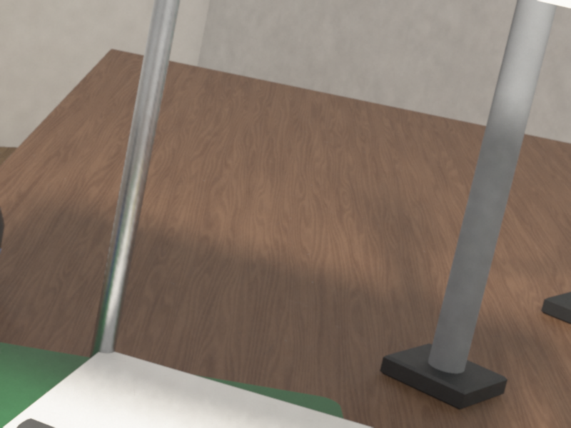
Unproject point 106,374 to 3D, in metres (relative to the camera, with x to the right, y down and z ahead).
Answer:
(-0.113, 0.101, 0.899)

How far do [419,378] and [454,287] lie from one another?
2.72 inches

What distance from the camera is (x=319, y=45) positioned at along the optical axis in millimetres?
4226

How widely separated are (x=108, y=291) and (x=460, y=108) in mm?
2923

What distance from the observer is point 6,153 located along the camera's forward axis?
4313 mm

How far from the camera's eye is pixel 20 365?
0.903 metres

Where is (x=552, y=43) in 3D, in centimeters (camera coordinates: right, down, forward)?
(66.1, -42.4, 352.1)

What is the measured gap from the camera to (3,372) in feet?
2.912

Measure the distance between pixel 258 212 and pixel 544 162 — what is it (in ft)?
2.281

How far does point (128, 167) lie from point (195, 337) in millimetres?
169

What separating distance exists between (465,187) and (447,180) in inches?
1.21

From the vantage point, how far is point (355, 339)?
108.6 centimetres

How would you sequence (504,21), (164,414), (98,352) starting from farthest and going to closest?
(504,21) → (98,352) → (164,414)

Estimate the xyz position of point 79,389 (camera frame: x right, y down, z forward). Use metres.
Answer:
(-0.126, 0.107, 0.868)

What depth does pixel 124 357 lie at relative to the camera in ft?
3.061

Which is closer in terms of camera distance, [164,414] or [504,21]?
[164,414]

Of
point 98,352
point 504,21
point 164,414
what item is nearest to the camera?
point 164,414

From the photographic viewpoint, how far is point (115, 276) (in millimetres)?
919

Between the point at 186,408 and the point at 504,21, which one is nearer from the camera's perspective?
the point at 186,408

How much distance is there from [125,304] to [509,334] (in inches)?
12.92

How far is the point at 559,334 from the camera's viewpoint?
120.4 cm

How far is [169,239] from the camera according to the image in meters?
1.240
